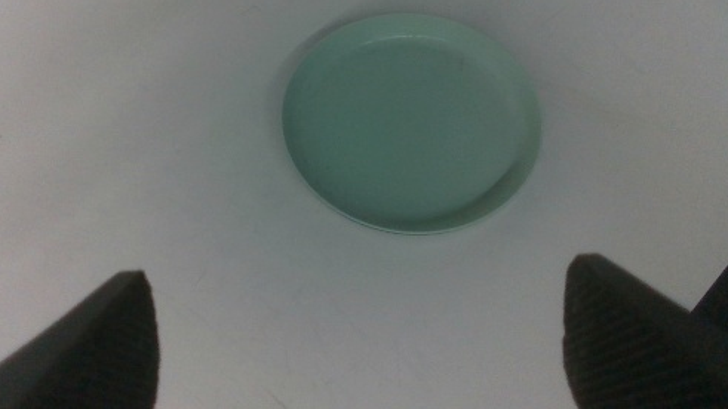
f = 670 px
**Question:** width of the green bowl?
(A) 116 millimetres
(B) 72 millimetres
(C) 187 millimetres
(D) 45 millimetres
**Answer:** (C) 187 millimetres

**Question:** What distance separates the green bowl from the camera?
(A) 330 millimetres
(B) 756 millimetres
(C) 500 millimetres
**Answer:** (C) 500 millimetres

